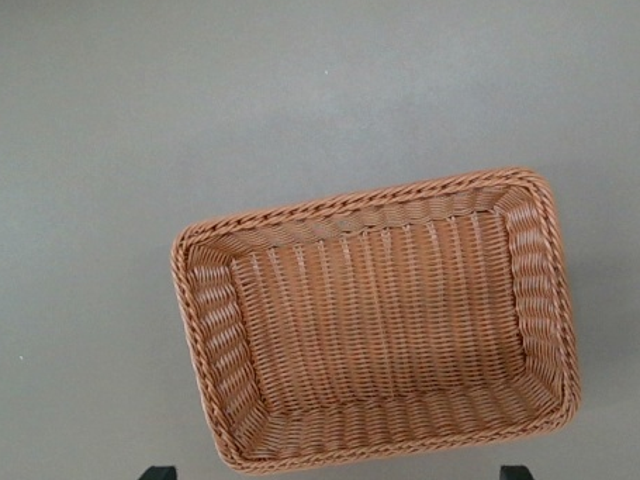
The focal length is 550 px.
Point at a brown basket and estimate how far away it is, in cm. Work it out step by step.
Location: (387, 321)
Edge pixels: (193, 355), (567, 293)
Size in the image = sqrt((567 - 193)**2 + (355 - 293)**2) = 379 px
Physical size ~ 34.1 cm
Depth = focal length * physical size / size in the image = 550 * 34.1 / 379 = 49.5 cm
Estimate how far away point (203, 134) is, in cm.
52.9
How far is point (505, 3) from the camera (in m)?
0.501
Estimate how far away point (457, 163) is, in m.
0.524
